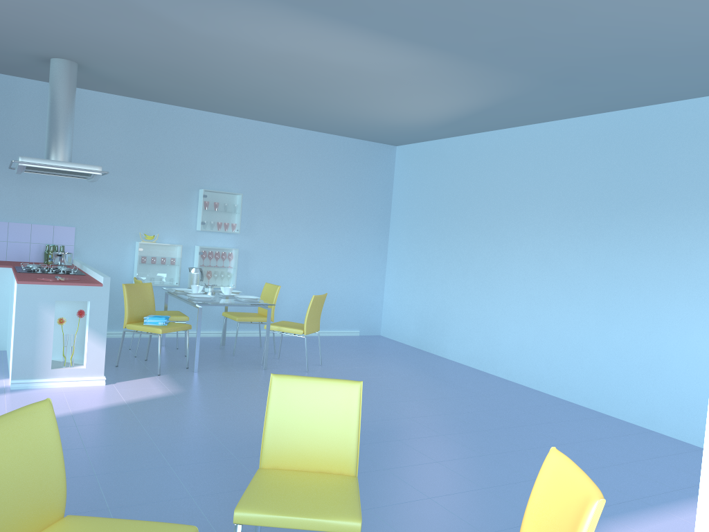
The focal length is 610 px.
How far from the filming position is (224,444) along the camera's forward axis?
3502mm

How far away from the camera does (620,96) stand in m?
4.76

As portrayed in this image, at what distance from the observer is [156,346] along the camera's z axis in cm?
618

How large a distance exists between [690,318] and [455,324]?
8.88ft

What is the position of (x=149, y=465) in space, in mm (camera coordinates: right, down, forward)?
(-1033, 1009, 3100)

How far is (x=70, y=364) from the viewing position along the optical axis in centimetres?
447

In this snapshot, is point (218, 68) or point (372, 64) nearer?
point (372, 64)

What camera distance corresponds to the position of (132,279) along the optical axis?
21.3ft

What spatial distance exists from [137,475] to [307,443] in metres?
1.20

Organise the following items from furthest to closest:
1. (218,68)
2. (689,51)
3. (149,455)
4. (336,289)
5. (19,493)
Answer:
(336,289)
(218,68)
(689,51)
(149,455)
(19,493)

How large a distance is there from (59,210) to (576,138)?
197 inches

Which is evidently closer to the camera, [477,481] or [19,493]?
[19,493]

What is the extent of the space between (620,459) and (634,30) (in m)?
2.54

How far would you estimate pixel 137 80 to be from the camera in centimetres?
557

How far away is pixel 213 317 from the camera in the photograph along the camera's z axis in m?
6.97

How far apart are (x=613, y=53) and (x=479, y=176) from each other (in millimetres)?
2788

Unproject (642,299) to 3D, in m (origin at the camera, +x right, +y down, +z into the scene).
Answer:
(2.20, 0.26, 4.69)

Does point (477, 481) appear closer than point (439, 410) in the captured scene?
Yes

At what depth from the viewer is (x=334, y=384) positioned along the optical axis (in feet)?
7.46

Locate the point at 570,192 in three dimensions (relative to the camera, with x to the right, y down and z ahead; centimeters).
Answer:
(192, -66, 547)

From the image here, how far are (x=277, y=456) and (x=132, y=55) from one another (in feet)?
12.2

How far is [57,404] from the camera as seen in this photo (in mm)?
3991

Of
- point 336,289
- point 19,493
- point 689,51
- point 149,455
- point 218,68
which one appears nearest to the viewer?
point 19,493
